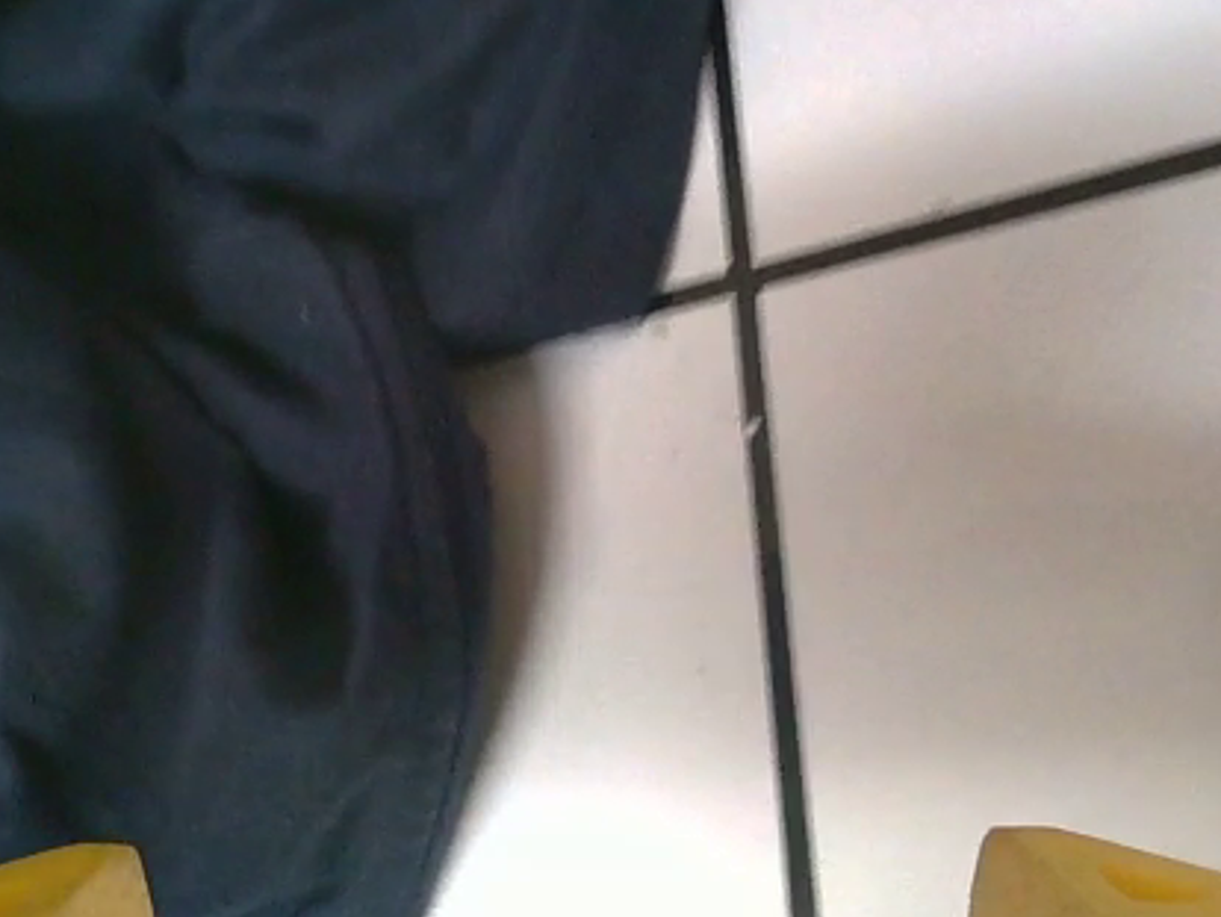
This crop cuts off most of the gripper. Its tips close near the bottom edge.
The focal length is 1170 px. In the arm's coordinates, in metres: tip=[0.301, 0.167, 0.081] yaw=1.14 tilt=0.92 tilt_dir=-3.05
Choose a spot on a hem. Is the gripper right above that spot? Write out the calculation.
Hem: pixel (387, 605)
Spot straight below the gripper: (841, 870)
Error right in the picture ≈ -0.062 m
Error up in the picture ≈ 0.039 m
Picture right, in the arm's axes = (cos(yaw), sin(yaw)) = (cos(1.14), sin(1.14)) = (0.418, 0.909)
Picture up, in the arm's axes = (-sin(yaw), cos(yaw)) = (-0.909, 0.418)
Move = error right × picture right + error up × picture up = -0.062 × (0.418, 0.909) + 0.039 × (-0.909, 0.418) = (-0.061, -0.040) m
Target = tip + move = (0.301, 0.167) + (-0.061, -0.040) = (0.240, 0.127) m
Length of the move = √((-0.061)² + (-0.040)²) = 0.073 m
Lined up (within 0.02 m)? 0.073 ≥ 0.02, so no
